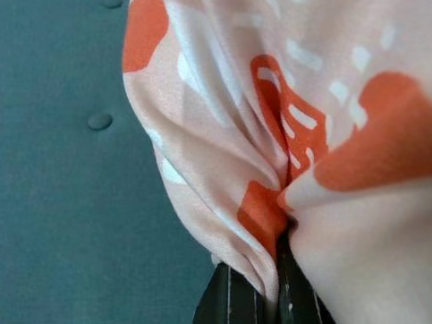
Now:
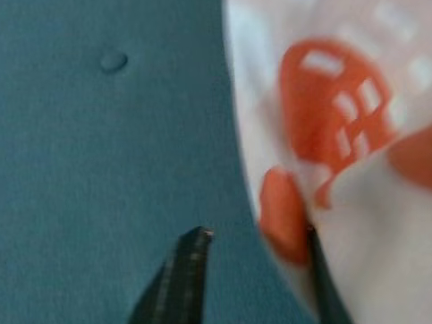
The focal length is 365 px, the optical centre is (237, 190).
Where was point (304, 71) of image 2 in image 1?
moved
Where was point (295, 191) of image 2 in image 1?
moved
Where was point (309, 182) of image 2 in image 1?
moved
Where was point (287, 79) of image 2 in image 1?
moved
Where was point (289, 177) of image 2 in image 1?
moved
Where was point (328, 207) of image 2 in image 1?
moved
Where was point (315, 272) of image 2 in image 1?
on the gripper
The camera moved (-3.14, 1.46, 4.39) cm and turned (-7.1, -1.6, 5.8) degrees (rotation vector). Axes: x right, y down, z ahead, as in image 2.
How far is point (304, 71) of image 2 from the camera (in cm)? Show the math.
In image 1: it moved, so can't triangulate
Depth ≈ 11.5 cm
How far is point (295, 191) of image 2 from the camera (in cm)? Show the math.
In image 1: it moved, so can't triangulate
Depth ≈ 9.3 cm
